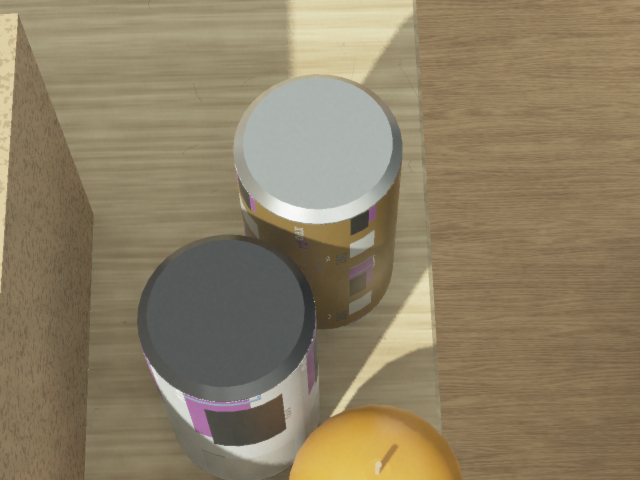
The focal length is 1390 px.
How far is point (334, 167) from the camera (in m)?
0.532
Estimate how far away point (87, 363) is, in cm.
62.7
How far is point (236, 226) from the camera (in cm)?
65.7
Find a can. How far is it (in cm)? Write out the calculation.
Location: (324, 187)
Opposite edges: (239, 194), (397, 208)
Size in the image = √((397 − 239)² + (208 − 194)²) = 159 px
Real size ≈ 6.5 cm
Depth = focal length × real size / size in the image = 1390 × 6.5 / 159 = 56.8 cm
